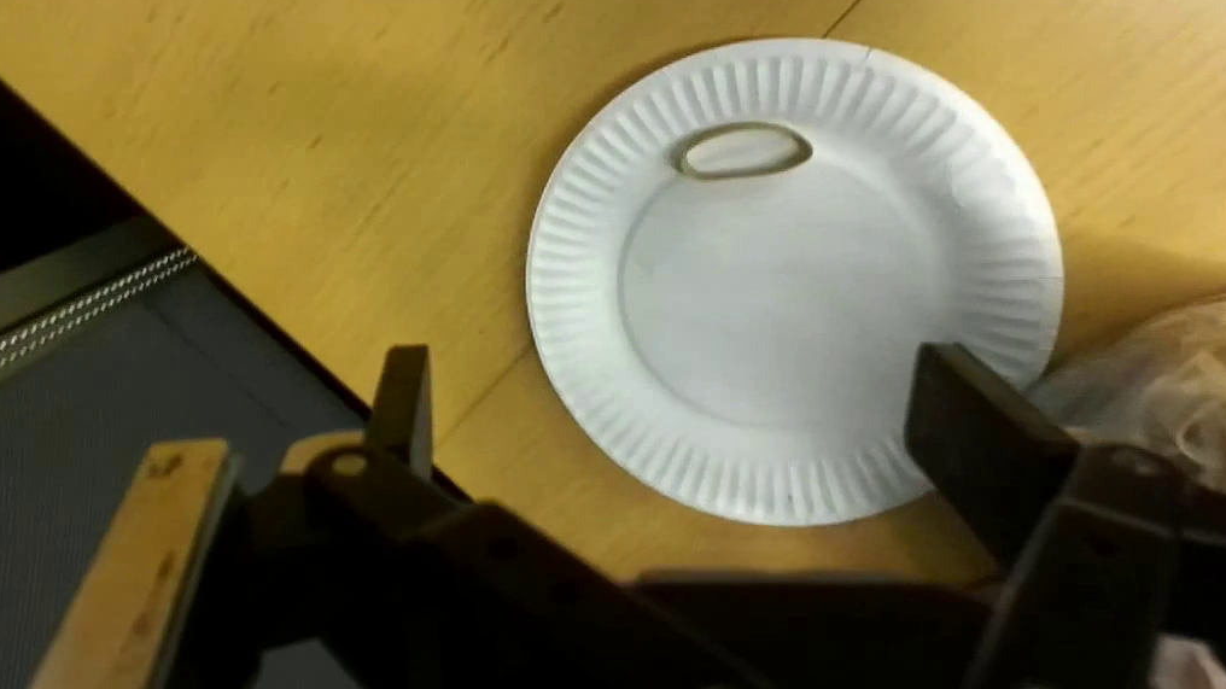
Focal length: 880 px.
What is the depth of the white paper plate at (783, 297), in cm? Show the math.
True size ≈ 23.3 cm
Edges: (613, 460), (964, 93)
Size in pixels = √((964 - 613)² + (460 - 93)²) = 508 px
Distance from the camera = focal length × true size / size in pixels = 880 × 23.3 / 508 = 40.4 cm
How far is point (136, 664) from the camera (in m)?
0.081
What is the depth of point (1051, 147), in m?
0.356
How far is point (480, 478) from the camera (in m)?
0.508
